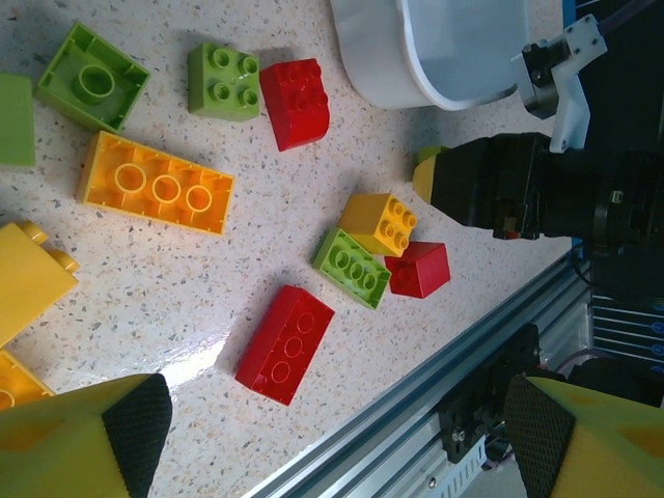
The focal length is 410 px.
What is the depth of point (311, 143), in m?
0.27
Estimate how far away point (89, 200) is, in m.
0.17
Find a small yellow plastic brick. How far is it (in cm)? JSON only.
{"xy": [377, 220], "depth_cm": 26.0}
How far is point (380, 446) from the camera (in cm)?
33.2
